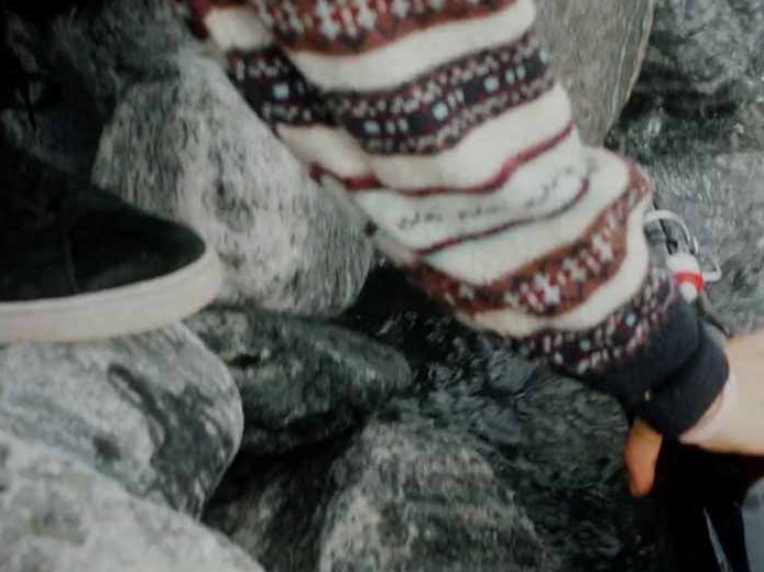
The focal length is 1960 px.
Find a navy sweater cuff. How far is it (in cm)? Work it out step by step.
Position in the image: (685, 375)
Endpoints: (664, 436), (697, 314)
Span in pixels = sqrt((697 - 664)**2 + (436 - 314)**2) = 126 px
Physical span ~ 7.5 cm
Distance = focal length * physical span / span in pixels = 1960 * 7.5 / 126 = 116.7 cm
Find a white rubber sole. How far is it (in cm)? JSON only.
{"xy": [28, 316], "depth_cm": 120.7}
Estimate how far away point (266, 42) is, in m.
1.024
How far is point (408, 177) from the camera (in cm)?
102.8
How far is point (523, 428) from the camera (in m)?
1.506
